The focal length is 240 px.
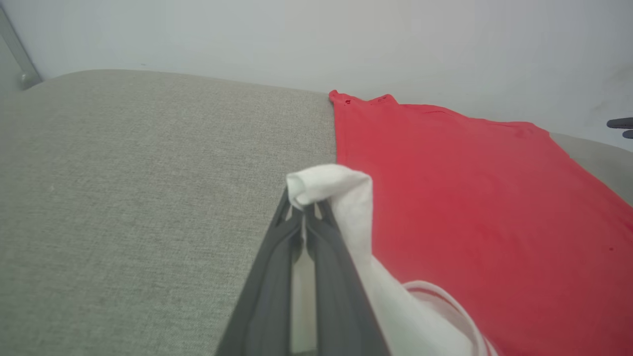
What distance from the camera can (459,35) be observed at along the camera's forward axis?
47.9 cm

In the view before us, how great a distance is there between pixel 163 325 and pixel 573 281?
0.288 m

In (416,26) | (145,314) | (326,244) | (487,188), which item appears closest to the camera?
(326,244)

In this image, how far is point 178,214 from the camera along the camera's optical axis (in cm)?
17.0

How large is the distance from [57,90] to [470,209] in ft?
1.598

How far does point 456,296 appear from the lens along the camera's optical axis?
154mm

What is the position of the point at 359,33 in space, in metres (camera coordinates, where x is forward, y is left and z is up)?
(0.482, -0.091, 0.277)

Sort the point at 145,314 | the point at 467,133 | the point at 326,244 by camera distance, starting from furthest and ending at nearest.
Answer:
the point at 467,133
the point at 145,314
the point at 326,244

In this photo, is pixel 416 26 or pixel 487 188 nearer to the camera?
pixel 487 188

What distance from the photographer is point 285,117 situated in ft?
0.955

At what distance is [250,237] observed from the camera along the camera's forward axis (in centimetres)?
16.4

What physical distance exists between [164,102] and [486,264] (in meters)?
0.360

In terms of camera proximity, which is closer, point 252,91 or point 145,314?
point 145,314

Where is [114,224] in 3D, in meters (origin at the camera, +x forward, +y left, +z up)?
(0.158, 0.135, -0.037)

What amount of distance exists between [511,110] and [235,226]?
2.334ft

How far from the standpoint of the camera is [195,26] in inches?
18.79

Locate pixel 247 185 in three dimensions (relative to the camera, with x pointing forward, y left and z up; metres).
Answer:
(0.198, 0.056, -0.013)

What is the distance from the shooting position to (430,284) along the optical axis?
157 mm

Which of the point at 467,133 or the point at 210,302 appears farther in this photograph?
the point at 467,133

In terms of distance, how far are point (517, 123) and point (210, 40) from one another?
0.597 m

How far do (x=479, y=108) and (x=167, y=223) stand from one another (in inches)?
26.96

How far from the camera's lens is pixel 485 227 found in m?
0.203

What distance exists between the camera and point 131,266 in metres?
0.140
